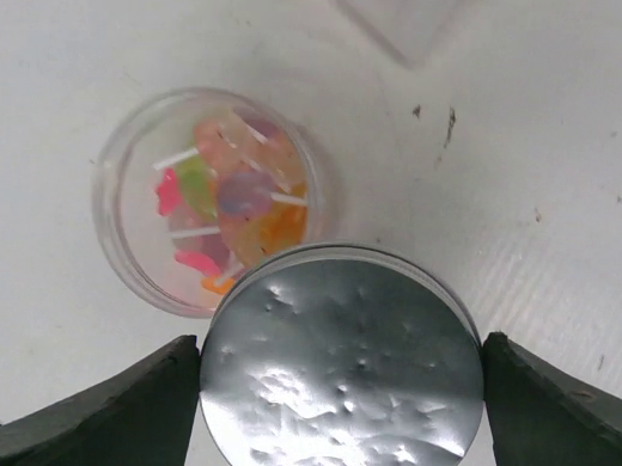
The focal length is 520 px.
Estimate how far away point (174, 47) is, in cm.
24.0
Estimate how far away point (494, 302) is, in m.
0.237
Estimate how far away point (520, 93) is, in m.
0.228
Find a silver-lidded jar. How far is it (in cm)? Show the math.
Position in the image: (343, 371)
Endpoints: (201, 379), (482, 379)
Apparent span = 482 − 201 = 281 px
True span ≈ 7.6 cm
Depth = focal length × true span ÷ apparent span = 520 × 7.6 ÷ 281 = 14.1 cm
